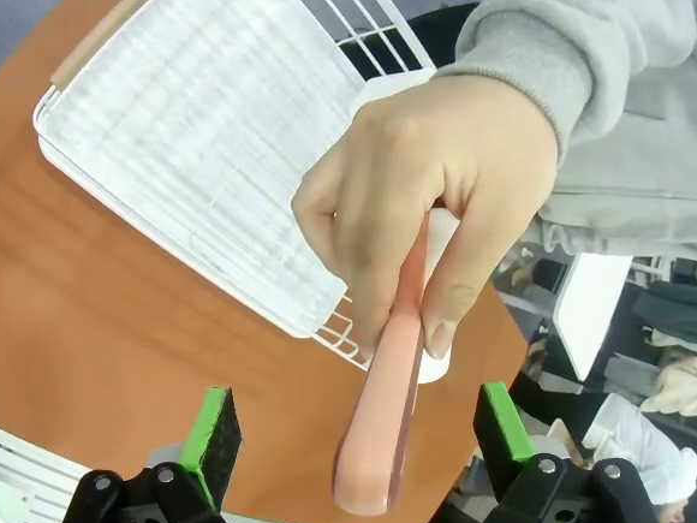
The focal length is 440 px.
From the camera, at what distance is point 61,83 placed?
223 millimetres

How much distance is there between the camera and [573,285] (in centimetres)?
109.7

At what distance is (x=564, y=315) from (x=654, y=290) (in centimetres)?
117.4

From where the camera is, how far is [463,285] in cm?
17.9

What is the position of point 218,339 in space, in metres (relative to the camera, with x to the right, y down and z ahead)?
(-0.153, 0.091, 0.492)

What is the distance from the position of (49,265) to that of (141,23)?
9.93 inches

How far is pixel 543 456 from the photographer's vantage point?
0.101 metres

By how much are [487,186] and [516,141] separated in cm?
2.6

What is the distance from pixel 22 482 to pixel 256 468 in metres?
0.339

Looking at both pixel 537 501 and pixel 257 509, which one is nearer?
pixel 537 501

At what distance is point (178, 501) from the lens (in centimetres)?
8.3

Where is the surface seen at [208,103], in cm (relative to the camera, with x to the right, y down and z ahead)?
(-14.7, -16.6, 42.3)

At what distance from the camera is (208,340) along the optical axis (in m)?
0.484

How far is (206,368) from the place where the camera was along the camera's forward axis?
488 mm

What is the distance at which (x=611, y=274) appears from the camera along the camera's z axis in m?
1.334

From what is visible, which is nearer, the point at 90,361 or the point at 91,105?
the point at 91,105

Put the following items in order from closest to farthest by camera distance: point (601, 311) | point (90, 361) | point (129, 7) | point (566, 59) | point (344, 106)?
point (566, 59), point (129, 7), point (90, 361), point (344, 106), point (601, 311)

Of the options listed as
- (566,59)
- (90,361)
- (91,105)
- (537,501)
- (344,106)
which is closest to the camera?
(537,501)

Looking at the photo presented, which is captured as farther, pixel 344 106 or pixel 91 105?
pixel 344 106

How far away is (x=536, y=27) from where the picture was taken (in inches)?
7.58

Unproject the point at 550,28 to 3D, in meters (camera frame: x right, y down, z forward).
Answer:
(0.106, -0.124, 0.190)

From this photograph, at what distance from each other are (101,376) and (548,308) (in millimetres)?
1303

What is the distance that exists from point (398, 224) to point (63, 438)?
17.60 inches
